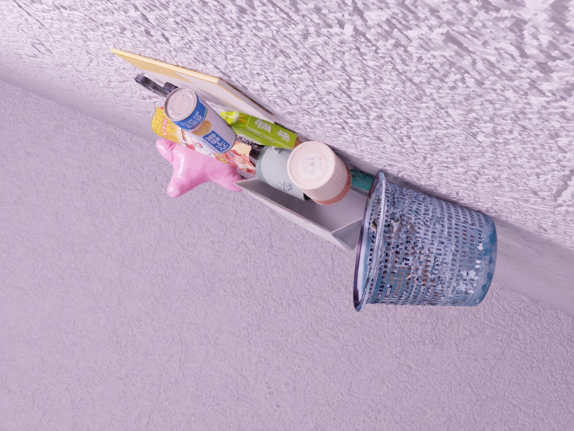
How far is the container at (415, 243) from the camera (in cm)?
138.2
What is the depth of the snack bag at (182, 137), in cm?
113.5
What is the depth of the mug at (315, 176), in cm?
98.2
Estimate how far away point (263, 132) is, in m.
0.98
